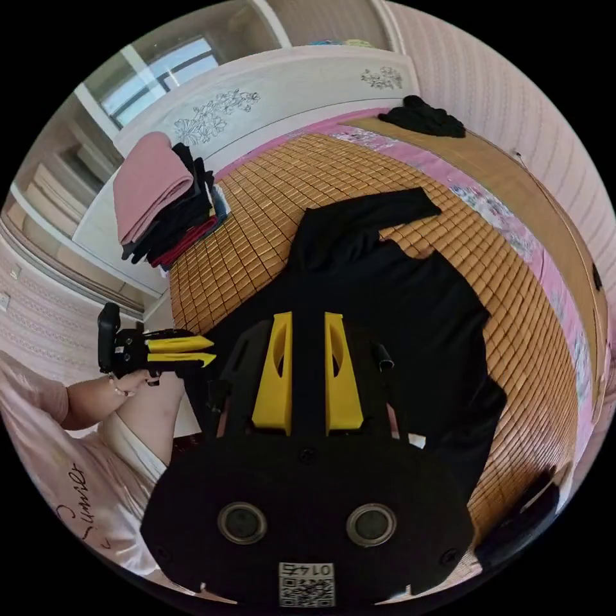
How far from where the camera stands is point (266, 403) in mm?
64

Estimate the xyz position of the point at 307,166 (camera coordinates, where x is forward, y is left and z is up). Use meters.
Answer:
(0.451, 0.004, 0.462)

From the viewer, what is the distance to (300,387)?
266 mm

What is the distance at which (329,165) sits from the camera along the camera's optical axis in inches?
16.93

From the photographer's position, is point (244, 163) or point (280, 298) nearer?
point (280, 298)

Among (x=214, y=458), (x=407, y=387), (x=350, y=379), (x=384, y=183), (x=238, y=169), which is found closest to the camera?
(x=214, y=458)

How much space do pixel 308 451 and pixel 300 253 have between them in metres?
0.316

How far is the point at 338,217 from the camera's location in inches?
13.26

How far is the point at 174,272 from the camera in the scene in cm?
43.0

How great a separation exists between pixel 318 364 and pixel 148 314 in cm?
165.3

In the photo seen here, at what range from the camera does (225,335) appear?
0.322 m

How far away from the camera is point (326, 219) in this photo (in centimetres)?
33.9

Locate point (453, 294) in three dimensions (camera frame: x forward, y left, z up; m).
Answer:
(0.247, -0.249, 0.035)

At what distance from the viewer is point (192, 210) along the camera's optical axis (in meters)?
0.329

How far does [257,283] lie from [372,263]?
8.67 inches

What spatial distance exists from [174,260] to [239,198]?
27.3cm

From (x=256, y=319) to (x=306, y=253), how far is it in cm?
15.1

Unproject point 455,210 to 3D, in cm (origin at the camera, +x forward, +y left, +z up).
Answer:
(30.0, -35.4, 24.9)

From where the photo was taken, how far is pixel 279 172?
468mm

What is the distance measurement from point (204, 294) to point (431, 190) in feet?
2.034

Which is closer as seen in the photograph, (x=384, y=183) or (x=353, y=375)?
(x=353, y=375)

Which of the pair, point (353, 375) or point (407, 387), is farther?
point (407, 387)

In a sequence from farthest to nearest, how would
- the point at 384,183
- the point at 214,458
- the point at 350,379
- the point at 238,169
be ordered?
1. the point at 238,169
2. the point at 384,183
3. the point at 350,379
4. the point at 214,458
